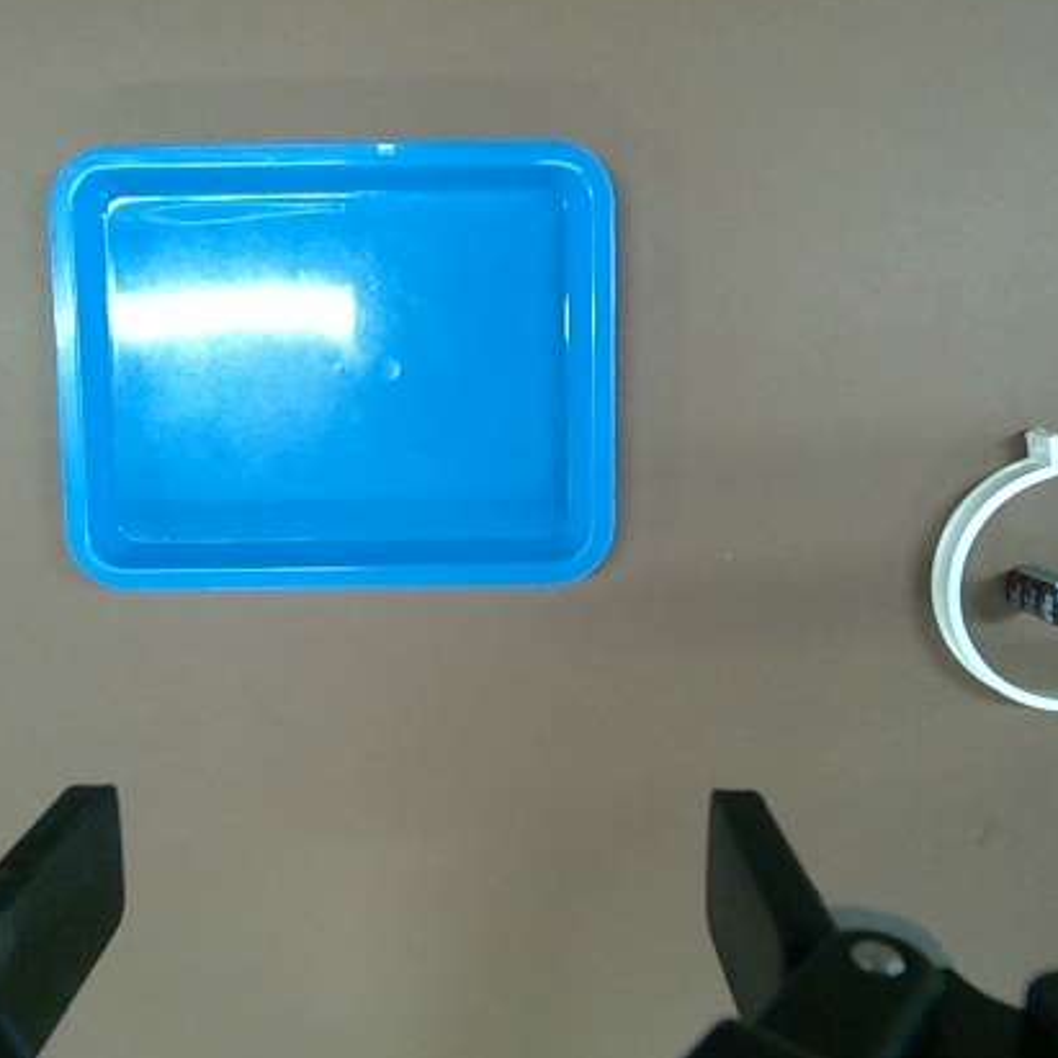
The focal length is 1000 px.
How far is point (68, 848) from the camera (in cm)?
13.1
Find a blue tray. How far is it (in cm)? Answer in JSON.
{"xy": [338, 565], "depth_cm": 60.8}
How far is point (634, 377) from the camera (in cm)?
62.3
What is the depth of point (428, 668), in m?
0.639
